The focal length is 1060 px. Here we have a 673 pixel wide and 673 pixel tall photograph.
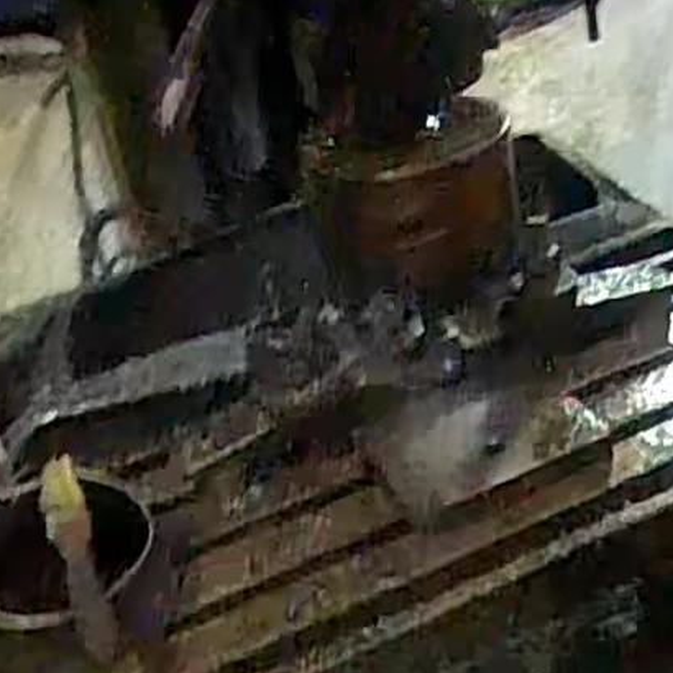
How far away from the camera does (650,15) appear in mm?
1894

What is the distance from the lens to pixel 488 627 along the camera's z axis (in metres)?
0.59

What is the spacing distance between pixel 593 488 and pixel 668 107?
1.71 metres

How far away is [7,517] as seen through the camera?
1.913 feet

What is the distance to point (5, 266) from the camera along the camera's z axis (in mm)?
1924

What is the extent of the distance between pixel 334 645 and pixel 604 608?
16.3 cm

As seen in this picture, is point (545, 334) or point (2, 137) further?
point (2, 137)

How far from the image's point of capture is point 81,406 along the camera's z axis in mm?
774

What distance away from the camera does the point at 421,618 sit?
1.852 feet

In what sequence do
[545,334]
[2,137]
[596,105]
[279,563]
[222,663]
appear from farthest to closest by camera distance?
[596,105] > [2,137] > [545,334] > [279,563] > [222,663]

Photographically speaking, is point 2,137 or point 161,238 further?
point 2,137

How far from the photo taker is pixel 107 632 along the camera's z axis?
22.02 inches

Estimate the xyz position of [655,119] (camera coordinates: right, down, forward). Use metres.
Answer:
(0.664, -0.451, 2.140)

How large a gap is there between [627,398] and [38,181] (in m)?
1.35

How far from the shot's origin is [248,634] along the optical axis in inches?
22.44

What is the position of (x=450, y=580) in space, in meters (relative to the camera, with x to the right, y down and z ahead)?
(0.062, 0.132, 0.586)

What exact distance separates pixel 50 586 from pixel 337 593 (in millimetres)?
146

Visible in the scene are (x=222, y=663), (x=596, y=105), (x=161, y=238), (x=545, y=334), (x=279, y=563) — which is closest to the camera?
(x=222, y=663)

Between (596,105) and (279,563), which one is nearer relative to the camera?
(279,563)

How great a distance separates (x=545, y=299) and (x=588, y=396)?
0.238ft

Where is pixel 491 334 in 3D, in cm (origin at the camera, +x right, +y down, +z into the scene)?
(10.4, -0.2, 70.7)

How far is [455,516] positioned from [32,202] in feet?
4.59

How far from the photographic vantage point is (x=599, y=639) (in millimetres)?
628
